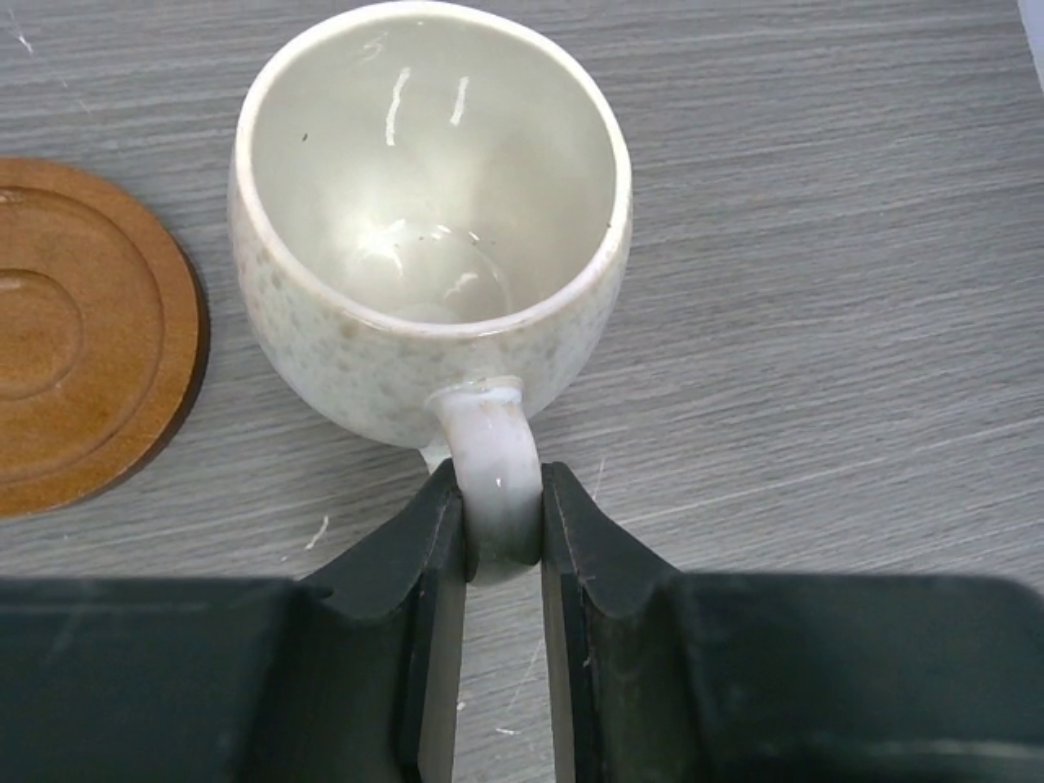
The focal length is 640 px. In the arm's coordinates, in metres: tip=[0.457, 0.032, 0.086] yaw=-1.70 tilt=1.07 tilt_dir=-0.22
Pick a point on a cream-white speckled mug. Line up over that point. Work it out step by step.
Cream-white speckled mug: pixel (429, 191)
Going straight down, the gripper lands at: (503, 475)
Gap right in the picture ≈ -0.018 m
Gap up in the picture ≈ 0.078 m
Picture right, in the arm's axes = (cos(yaw), sin(yaw)) = (cos(-1.70), sin(-1.70)) = (-0.129, -0.992)
Picture up, in the arm's axes = (-sin(yaw), cos(yaw)) = (0.992, -0.129)
Move = gap right × picture right + gap up × picture up = -0.018 × (-0.129, -0.992) + 0.078 × (0.992, -0.129) = (0.080, 0.008) m
New position = tip + move = (0.457, 0.032) + (0.080, 0.008) = (0.537, 0.040) m
Length of the move = √(0.080² + 0.008²) = 0.080 m
Lined up before moving (within 0.02 m)? 0.080 ≥ 0.02, so no
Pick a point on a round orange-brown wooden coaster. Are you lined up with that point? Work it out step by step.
Round orange-brown wooden coaster: pixel (103, 314)
Going straight down, the gripper lands at: (503, 475)
Gap right in the picture ≈ -0.117 m
Gap up in the picture ≈ 0.052 m
Picture right, in the arm's axes = (cos(yaw), sin(yaw)) = (cos(-1.70), sin(-1.70)) = (-0.129, -0.992)
Picture up, in the arm's axes = (-sin(yaw), cos(yaw)) = (0.992, -0.129)
Move = gap right × picture right + gap up × picture up = -0.117 × (-0.129, -0.992) + 0.052 × (0.992, -0.129) = (0.067, 0.109) m
New position = tip + move = (0.457, 0.032) + (0.067, 0.109) = (0.524, 0.141) m
Length of the move = √(0.067² + 0.109²) = 0.128 m
Lined up (within 0.02 m)? 0.128 ≥ 0.02, so no
